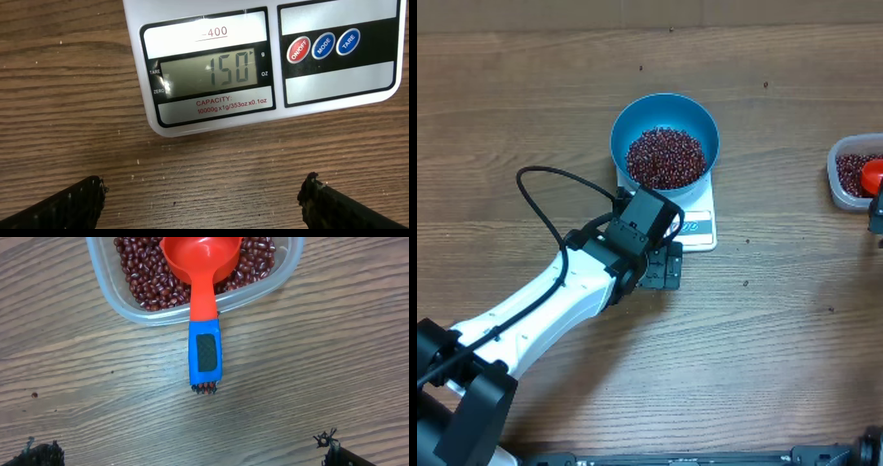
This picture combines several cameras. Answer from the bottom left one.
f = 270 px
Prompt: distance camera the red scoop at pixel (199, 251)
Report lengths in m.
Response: 0.246 m.

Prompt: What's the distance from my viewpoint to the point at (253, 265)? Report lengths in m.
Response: 0.239 m.

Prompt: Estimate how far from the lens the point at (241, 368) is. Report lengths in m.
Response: 0.275 m.

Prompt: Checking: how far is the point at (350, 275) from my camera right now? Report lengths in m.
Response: 0.272 m.

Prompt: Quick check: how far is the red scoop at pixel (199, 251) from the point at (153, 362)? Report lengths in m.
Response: 0.118 m.

